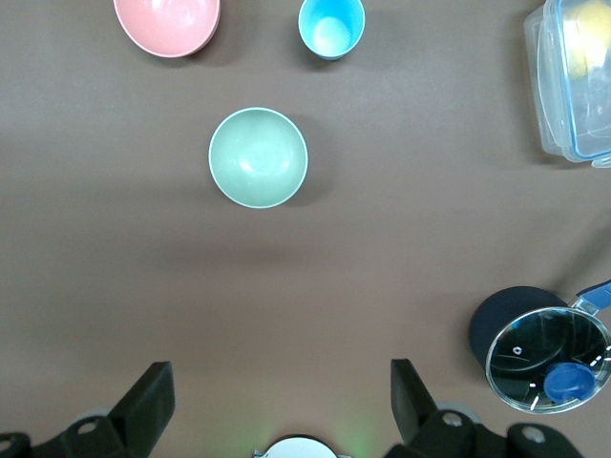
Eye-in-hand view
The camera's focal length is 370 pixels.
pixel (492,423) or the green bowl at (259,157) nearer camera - the green bowl at (259,157)
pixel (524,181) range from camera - 21.1 inches
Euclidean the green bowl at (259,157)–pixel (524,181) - 15.3 inches
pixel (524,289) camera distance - 22.4 inches
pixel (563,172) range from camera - 20.8 inches
